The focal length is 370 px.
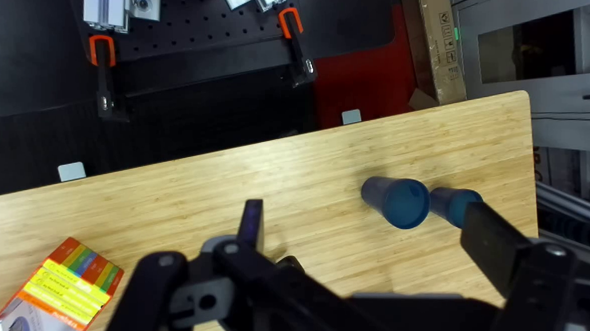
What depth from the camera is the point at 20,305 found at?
536 millimetres

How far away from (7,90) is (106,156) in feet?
2.891

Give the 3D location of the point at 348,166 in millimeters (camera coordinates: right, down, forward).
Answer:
(101, 1, 696)

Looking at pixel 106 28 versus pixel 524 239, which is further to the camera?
pixel 106 28

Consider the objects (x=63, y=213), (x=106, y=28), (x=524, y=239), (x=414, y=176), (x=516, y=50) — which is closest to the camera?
(x=524, y=239)

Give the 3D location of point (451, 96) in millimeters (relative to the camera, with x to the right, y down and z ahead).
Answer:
(641, -285, 1509)

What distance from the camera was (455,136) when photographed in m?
0.746

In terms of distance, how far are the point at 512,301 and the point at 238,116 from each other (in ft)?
4.659

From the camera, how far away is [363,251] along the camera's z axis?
72.5 centimetres

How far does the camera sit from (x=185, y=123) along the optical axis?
1416mm

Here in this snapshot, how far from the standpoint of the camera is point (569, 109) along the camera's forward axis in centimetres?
115.3

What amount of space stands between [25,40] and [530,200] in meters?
0.986

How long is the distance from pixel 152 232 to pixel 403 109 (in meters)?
1.290

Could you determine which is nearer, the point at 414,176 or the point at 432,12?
the point at 414,176

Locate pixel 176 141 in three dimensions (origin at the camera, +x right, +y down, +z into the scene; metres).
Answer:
(-0.456, -0.093, 1.419)

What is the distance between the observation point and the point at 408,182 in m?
0.605

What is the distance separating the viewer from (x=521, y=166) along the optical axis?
2.606 ft

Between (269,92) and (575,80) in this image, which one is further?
(269,92)

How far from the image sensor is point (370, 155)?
70.5 cm

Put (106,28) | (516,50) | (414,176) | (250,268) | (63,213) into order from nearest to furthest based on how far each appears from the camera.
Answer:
(250,268)
(106,28)
(63,213)
(414,176)
(516,50)

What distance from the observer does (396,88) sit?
160.3 cm

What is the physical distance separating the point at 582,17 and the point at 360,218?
3.298 ft

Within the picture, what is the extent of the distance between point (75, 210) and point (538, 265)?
64.6 cm
